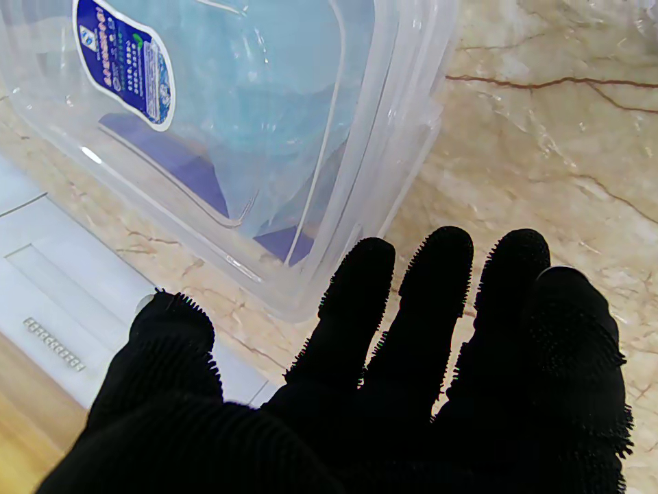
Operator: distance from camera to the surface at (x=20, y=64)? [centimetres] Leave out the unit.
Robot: 35.7
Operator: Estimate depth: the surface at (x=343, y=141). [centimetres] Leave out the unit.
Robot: 19.9
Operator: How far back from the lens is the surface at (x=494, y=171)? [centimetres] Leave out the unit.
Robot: 16.7
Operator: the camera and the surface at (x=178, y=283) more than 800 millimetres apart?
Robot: no
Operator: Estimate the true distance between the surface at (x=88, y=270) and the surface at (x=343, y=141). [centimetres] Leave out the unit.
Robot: 36.5
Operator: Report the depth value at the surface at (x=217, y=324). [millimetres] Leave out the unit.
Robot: 388
